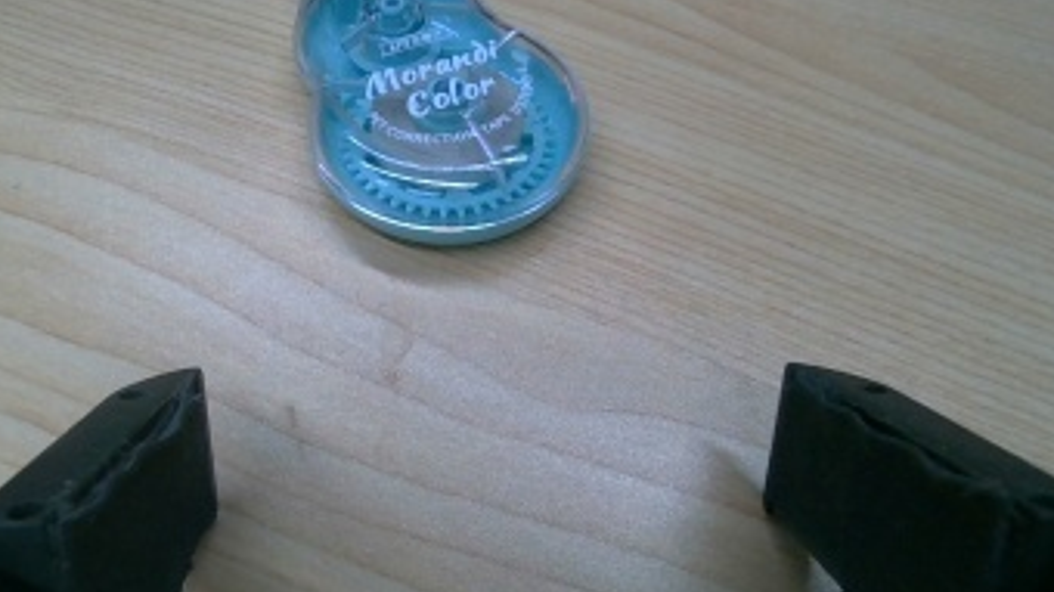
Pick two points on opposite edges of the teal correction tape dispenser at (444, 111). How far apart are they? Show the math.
Physical size ~ 5.2 cm
Edges: (314, 111), (584, 111)
Size in pixels = 584 - 314 = 270 px
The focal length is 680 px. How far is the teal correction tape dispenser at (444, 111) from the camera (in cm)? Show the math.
Depth = focal length * physical size / size in pixels = 680 * 5.2 / 270 = 13.1 cm
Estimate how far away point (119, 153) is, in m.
0.135
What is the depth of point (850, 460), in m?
0.072
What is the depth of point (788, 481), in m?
0.083
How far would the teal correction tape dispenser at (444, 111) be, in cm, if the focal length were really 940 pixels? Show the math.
Depth = focal length * physical size / size in pixels = 940 * 5.2 / 270 = 18.1 cm
